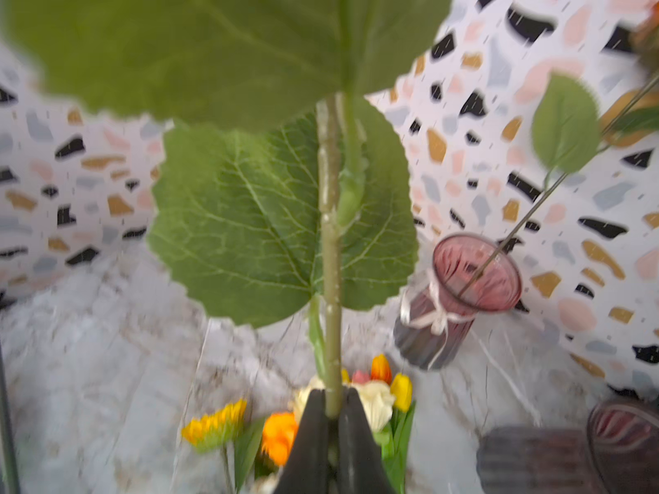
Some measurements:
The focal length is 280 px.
Input: How far is point [519, 369] from me, looking through this camera in inches? Just the number.
Output: 18.1
Input: Camera distance of point [105, 372] in inches? Just the number.
Output: 17.4
Input: Can you tell if point [473, 430] is closer to the camera than point [151, 305]? True or false?
Output: True
Input: i need the depth for point [247, 440]
(in inches) Just the number.
Output: 14.3
Input: More than 7.3 inches between the camera and point [560, 461]? True or false?
Output: True
Input: Give me the range from the camera to point [609, 264]. (in inches) Just the number.
Output: 15.4
